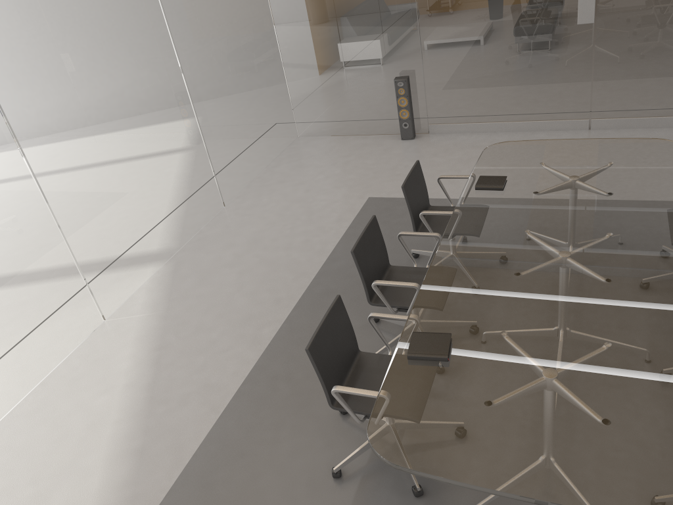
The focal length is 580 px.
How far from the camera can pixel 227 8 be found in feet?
19.4

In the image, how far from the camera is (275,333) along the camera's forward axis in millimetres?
4134

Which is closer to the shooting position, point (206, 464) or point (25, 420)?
point (206, 464)

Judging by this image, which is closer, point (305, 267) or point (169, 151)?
point (305, 267)

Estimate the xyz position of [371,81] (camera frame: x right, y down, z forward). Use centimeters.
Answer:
(40, -196, 670)

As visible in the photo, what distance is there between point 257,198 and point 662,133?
13.4 ft

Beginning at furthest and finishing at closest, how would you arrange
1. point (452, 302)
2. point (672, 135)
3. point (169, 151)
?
point (672, 135) → point (169, 151) → point (452, 302)

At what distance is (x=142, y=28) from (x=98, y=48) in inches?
21.9

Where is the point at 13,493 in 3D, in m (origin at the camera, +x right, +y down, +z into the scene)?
(-1.84, 1.37, 3.32)

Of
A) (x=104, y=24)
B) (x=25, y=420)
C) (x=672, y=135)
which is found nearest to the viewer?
(x=25, y=420)

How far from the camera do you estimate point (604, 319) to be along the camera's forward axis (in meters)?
2.62

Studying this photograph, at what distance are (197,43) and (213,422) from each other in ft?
12.0

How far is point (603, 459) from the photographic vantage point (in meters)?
2.03

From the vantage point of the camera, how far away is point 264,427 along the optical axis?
339cm

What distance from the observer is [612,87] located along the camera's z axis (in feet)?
19.0

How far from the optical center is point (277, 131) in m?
6.97

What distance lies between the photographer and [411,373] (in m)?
2.55

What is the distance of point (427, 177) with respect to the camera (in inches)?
229

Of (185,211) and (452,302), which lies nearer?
(452,302)

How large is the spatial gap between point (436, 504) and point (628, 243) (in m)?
1.66

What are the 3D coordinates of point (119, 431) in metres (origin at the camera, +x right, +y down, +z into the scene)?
(-1.33, 1.10, 3.58)

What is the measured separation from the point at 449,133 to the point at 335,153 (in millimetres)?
1330

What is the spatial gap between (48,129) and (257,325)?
2.01m
